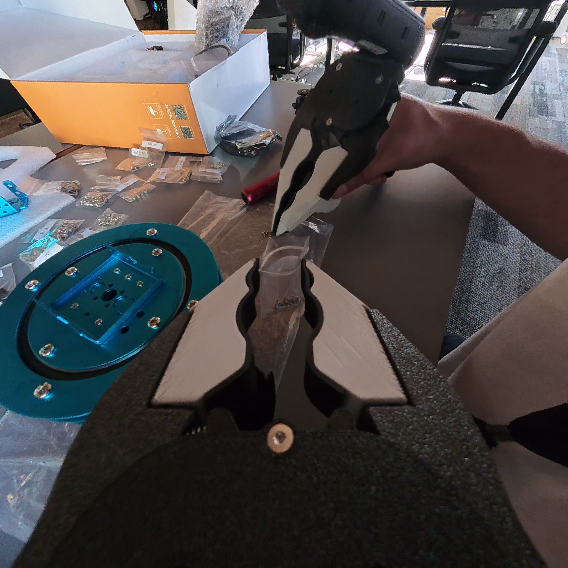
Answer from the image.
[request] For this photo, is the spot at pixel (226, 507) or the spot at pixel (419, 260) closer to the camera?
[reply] spot at pixel (226, 507)
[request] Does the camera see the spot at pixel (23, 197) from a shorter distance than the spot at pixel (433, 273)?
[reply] Nope
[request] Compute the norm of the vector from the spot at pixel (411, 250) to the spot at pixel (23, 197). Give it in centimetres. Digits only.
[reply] 46.9
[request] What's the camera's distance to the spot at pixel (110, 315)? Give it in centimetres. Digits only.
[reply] 12.4
